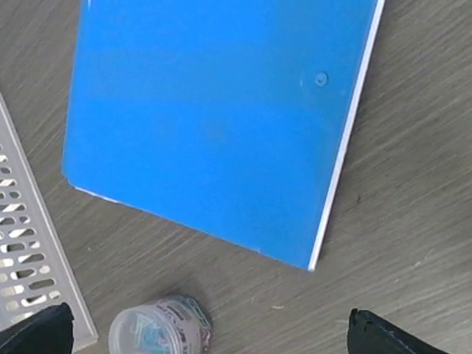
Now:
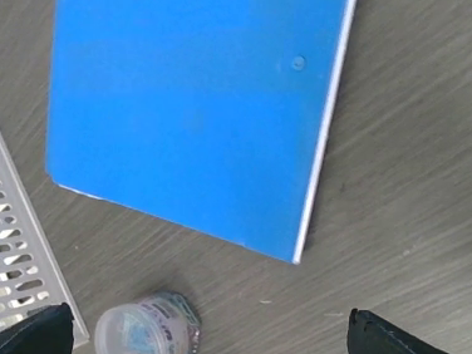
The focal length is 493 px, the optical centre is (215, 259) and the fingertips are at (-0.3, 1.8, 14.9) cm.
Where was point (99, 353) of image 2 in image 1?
[113, 353]
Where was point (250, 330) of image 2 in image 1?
[261, 334]
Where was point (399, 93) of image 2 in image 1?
[416, 111]
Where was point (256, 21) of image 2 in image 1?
[280, 38]
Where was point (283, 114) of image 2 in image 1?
[303, 127]
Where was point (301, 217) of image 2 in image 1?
[318, 226]
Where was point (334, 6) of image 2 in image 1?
[358, 26]
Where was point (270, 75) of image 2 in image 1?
[291, 90]
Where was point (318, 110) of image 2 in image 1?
[339, 124]
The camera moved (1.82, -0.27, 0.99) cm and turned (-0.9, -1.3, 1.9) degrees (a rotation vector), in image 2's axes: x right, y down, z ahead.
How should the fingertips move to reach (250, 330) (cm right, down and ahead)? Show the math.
In image 1: (261, 334)
Lens distortion: small
Without the rotation = (261, 334) rotated by (0.9, 1.3, -1.9) degrees = (275, 325)
Parallax in x = 275 - 250 = 25 px
Pixels from centre = 275 - 215 = 60 px
Depth = (focal length * move right - pixels from centre * move ahead) / parallax = (493 * 1.82 - 60 * 0.99) / 25 = (897.26 - 59.4) / 25 = 837.86 / 25 = 33.5 cm
Right of the camera = (x - centre x) * depth / focal length = (250 - 215) * 33.5 / 493 = 2.4 cm
Down from the camera = (y - centre y) * depth / focal length = (330 - 259) * 33.5 / 493 = 4.8 cm
Offset = (right, down, depth) - fingertips = (2.4, 4.8, 33.5) - (-0.3, 1.8, 14.9) = (2.7, 3.0, 18.6) cm
Would closing now pinch that exact spot? no
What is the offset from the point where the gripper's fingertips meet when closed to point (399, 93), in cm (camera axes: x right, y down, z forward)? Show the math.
In image 1: (416, 111)
Lens distortion: small
Without the rotation = (416, 111) rotated by (0.9, 1.3, -1.9) degrees = (425, 94)
Parallax in x = 425 - 399 = 26 px
Pixels from centre = 425 - 215 = 210 px
Depth = (focal length * move right - pixels from centre * move ahead) / parallax = (493 * 1.82 - 210 * 0.99) / 26 = (897.26 - 207.9) / 26 = 689.36 / 26 = 26.5 cm
Right of the camera = (x - centre x) * depth / focal length = (399 - 215) * 26.5 / 493 = 9.9 cm
Down from the camera = (y - centre y) * depth / focal length = (93 - 259) * 26.5 / 493 = -8.9 cm
Offset = (right, down, depth) - fingertips = (9.9, -8.9, 26.5) - (-0.3, 1.8, 14.9) = (10.2, -10.7, 11.6) cm
Would closing now pinch that exact spot? no
